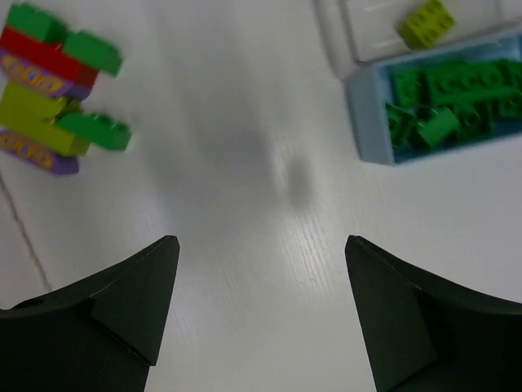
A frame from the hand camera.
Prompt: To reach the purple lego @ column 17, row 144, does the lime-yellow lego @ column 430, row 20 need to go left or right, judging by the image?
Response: left

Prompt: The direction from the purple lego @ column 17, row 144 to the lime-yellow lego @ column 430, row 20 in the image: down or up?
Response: up

